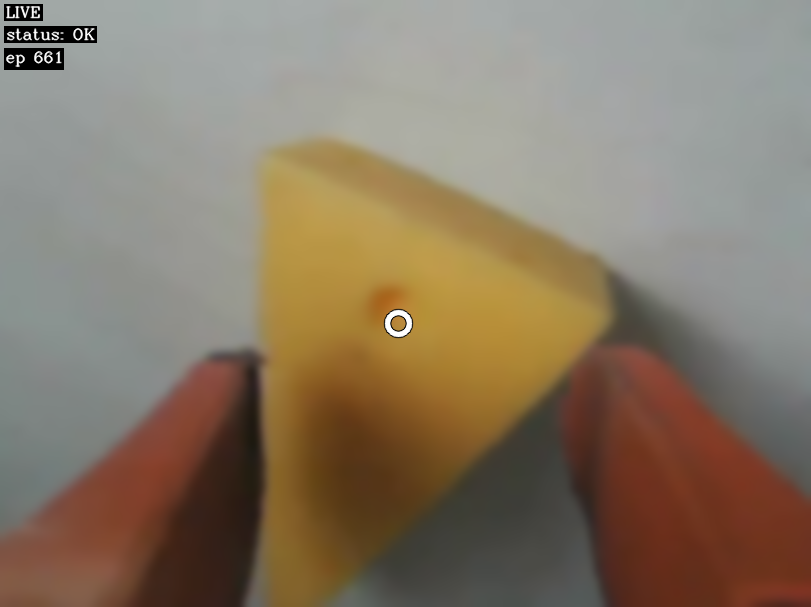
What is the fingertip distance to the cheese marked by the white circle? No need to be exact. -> The cheese marked by the white circle is 2 centimeters away.
